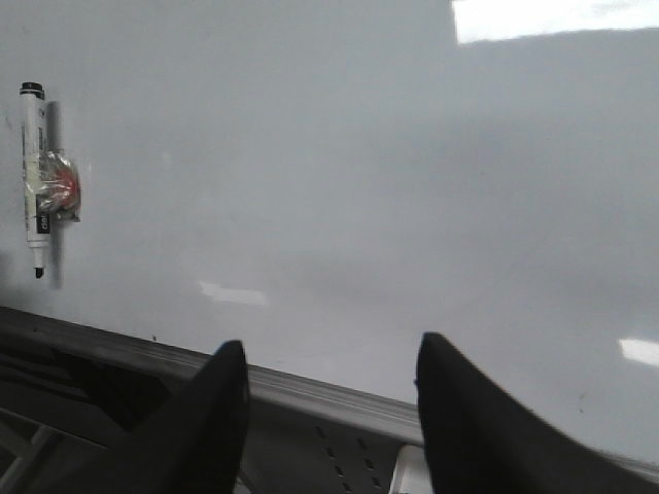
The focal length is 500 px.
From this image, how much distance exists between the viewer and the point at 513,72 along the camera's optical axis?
262 mm

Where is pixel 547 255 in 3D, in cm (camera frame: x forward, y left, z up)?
(25.5, -10.7, -1.0)

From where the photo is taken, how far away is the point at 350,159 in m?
0.298

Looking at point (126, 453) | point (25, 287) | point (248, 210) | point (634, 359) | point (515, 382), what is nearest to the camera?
point (126, 453)

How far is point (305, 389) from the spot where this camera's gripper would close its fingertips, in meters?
0.195

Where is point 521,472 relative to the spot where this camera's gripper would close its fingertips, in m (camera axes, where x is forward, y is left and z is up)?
(-0.053, -0.023, 0.002)

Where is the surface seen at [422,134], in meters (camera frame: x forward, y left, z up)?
(0.281, -0.050, 0.057)

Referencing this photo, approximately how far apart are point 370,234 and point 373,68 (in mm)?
96

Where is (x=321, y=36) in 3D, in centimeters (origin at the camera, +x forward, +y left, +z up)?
(30.6, 0.7, 12.1)

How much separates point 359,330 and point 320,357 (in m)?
0.031

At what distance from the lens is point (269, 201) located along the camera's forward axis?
0.319 metres

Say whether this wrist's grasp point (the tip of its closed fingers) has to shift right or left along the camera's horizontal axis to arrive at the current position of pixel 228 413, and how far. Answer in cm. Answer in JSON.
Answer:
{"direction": "left", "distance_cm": 2.0}

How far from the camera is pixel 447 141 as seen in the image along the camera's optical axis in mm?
275

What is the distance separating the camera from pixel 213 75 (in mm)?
337

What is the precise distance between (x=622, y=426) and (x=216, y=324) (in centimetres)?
23.4

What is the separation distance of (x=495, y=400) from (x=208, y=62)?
0.312 m

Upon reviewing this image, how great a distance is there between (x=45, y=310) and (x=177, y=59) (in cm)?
21.6

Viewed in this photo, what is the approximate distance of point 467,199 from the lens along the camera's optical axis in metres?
0.271

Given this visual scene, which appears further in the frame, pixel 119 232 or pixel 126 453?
pixel 119 232

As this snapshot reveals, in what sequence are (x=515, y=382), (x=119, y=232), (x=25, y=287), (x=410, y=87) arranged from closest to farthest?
(x=515, y=382) < (x=410, y=87) < (x=119, y=232) < (x=25, y=287)

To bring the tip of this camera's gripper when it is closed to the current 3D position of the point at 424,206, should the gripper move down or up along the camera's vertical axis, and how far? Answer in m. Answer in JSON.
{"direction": "up", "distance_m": 0.048}

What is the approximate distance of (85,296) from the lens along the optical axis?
0.375 metres

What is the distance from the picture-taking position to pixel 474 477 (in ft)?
0.260

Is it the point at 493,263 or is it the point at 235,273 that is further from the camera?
the point at 235,273

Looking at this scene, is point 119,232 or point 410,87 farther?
point 119,232

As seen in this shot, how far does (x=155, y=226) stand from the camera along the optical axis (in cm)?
35.3

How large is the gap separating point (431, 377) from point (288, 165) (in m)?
0.229
